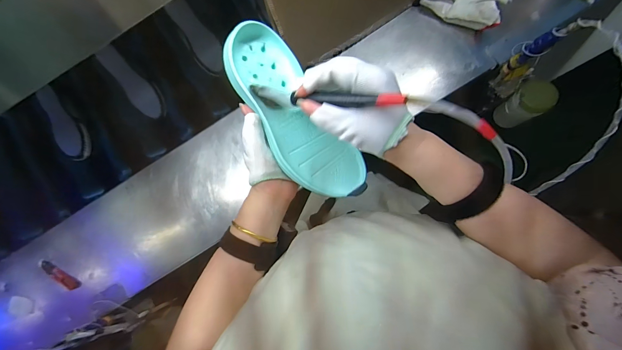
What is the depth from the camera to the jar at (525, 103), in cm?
63.6
